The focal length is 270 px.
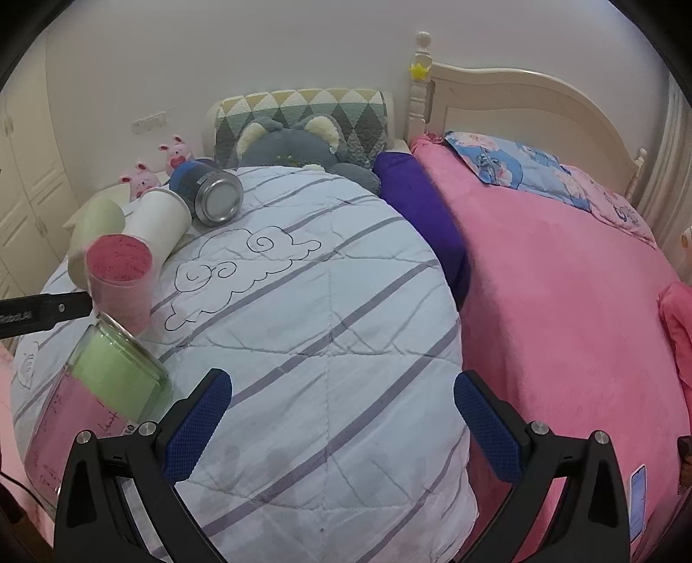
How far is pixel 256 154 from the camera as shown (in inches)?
29.86

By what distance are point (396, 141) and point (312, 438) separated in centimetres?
107.9

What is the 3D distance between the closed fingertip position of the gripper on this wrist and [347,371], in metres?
0.035

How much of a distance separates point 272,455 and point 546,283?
0.569 m

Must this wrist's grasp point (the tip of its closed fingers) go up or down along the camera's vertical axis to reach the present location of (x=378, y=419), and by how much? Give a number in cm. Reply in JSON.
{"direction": "down", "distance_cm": 3.4}

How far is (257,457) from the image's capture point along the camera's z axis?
0.406ft

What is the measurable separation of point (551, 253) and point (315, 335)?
0.631 meters

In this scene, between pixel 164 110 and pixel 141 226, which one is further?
pixel 164 110

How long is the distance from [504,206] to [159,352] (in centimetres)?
81.0

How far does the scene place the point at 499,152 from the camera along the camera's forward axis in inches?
30.48

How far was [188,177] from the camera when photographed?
0.837ft

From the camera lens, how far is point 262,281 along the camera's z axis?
0.216 metres

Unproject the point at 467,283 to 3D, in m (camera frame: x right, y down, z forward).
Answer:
(0.269, -0.029, 0.522)

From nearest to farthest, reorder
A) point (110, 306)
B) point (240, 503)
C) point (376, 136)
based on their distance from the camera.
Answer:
1. point (240, 503)
2. point (110, 306)
3. point (376, 136)

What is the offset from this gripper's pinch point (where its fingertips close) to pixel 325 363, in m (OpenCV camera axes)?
(-0.011, 0.006, 0.038)

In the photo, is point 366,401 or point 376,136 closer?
point 366,401

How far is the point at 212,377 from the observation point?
97 mm

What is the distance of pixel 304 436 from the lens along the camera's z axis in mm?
134

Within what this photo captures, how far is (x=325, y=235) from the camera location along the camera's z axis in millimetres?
258

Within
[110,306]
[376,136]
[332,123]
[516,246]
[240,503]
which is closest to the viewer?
[240,503]

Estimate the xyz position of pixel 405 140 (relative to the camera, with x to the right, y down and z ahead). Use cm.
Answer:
(27.5, -66.7, 98.3)

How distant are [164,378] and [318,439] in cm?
11.7

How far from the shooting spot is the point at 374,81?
0.819m

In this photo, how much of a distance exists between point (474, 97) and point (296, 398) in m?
1.250

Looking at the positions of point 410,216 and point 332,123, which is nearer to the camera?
point 410,216

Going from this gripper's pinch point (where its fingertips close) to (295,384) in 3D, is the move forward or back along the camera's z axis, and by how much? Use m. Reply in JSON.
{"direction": "forward", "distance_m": 0.027}

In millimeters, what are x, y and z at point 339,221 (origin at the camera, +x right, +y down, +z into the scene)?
(-1, -79, 274)
